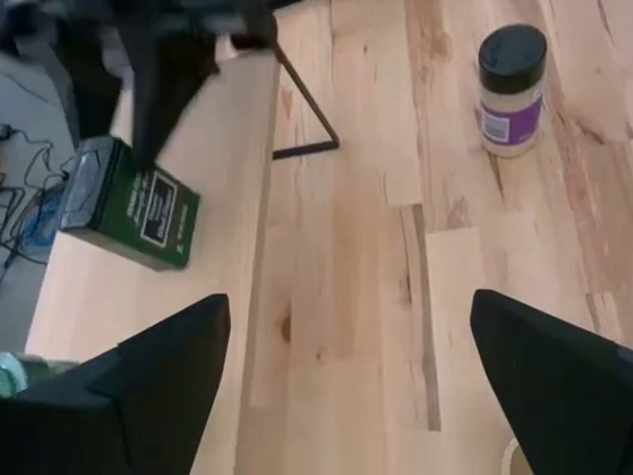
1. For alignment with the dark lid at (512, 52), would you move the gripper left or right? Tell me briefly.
right
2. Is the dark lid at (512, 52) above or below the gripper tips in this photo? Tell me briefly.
The dark lid at (512, 52) appears above the gripper tips in the photo.
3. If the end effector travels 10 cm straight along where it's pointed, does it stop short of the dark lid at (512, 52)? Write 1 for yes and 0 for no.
1
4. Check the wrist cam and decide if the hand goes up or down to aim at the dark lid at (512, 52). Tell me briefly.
Up.
